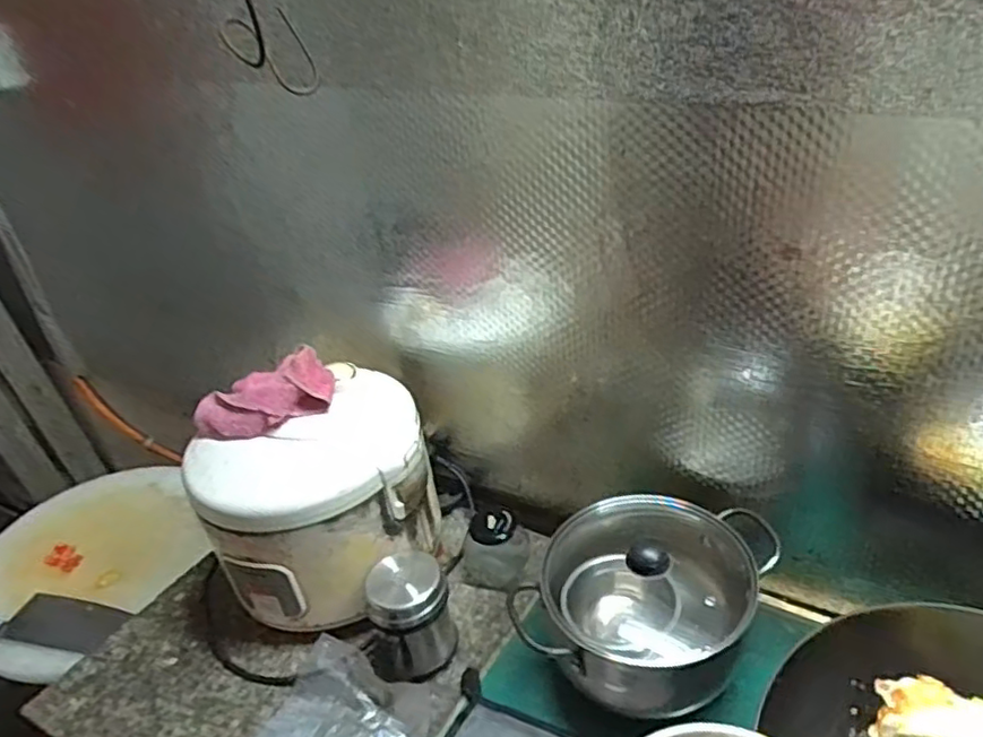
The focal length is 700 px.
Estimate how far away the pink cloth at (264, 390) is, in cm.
77.5
